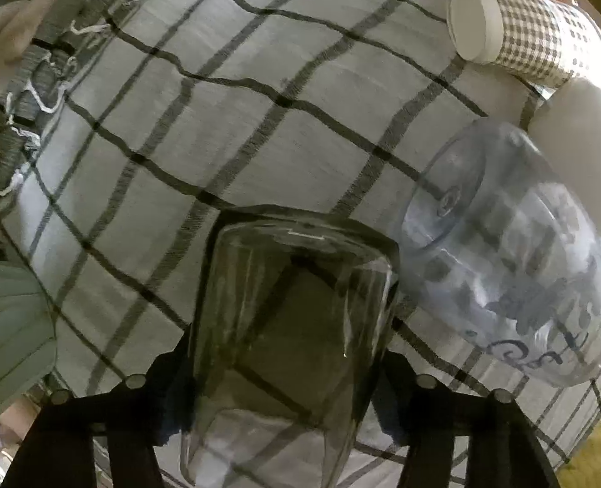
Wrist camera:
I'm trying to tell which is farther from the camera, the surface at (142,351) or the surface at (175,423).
The surface at (142,351).
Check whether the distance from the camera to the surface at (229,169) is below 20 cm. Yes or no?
Yes
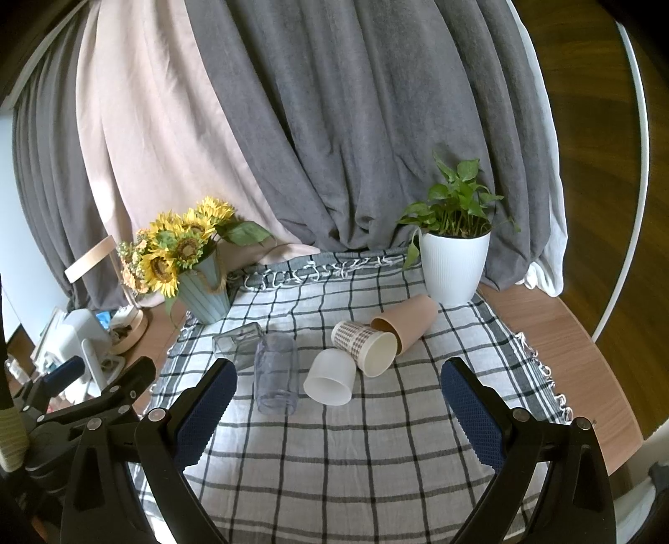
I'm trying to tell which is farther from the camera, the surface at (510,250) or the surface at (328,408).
The surface at (510,250).
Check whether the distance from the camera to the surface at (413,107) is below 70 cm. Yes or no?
Yes
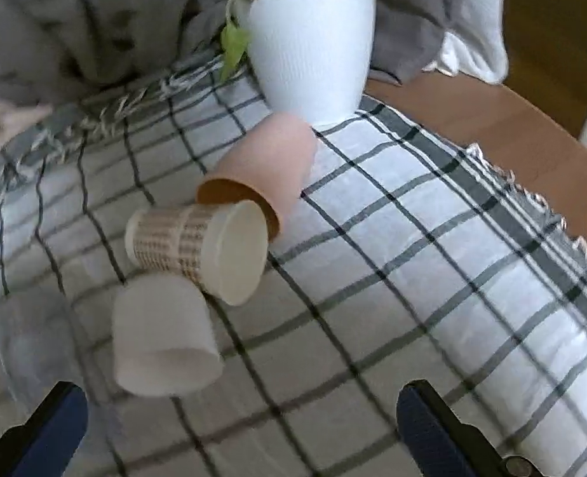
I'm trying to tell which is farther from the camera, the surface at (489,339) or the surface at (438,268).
The surface at (438,268).
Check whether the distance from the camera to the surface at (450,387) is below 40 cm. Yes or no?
Yes
